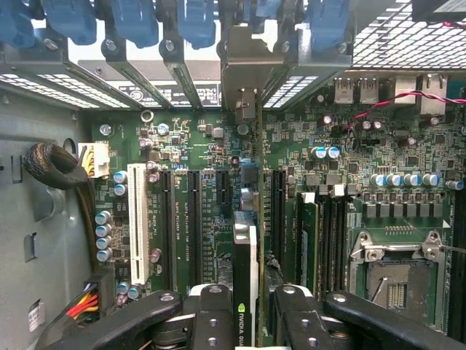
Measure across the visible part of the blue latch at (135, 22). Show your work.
True size ~ 1.3 cm
Edge pixels: (116, 26), (156, 18)
Size in pixels = sqrt((156 - 116)**2 + (26 - 18)**2) = 41 px
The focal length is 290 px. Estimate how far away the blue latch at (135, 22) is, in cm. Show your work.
Depth = focal length * true size / size in pixels = 290 * 1.3 / 41 = 9.2 cm
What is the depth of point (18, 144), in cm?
14.4
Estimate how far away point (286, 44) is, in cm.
10.1
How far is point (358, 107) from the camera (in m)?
0.209
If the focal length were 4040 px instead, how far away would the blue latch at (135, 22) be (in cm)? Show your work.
Depth = focal length * true size / size in pixels = 4040 * 1.3 / 41 = 128.1 cm
